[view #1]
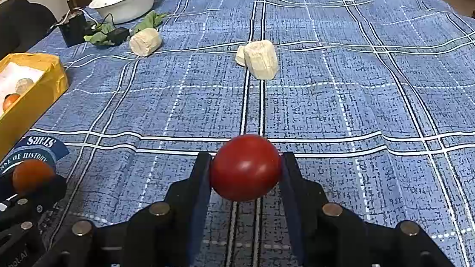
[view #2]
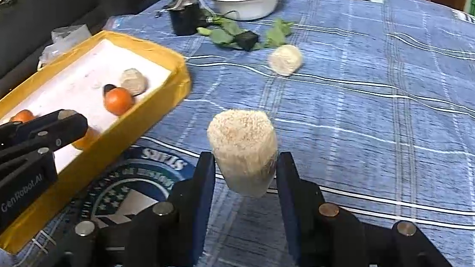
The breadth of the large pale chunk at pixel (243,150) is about 1 in.
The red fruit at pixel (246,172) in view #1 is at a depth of 4 in.
